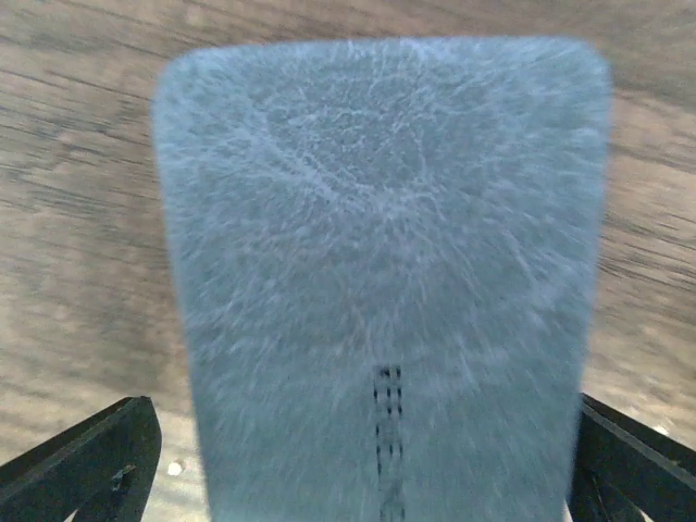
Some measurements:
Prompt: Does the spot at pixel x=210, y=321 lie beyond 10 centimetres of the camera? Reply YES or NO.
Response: NO

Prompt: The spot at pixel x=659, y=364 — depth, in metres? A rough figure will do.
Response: Around 0.11 metres.

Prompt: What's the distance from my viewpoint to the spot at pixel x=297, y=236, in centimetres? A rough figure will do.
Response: Around 6 centimetres.

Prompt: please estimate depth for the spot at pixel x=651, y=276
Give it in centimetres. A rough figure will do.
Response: Looks like 10 centimetres.

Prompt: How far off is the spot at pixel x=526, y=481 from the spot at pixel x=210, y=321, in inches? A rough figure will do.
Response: It's about 2 inches.

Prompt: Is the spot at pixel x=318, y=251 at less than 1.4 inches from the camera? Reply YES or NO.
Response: NO

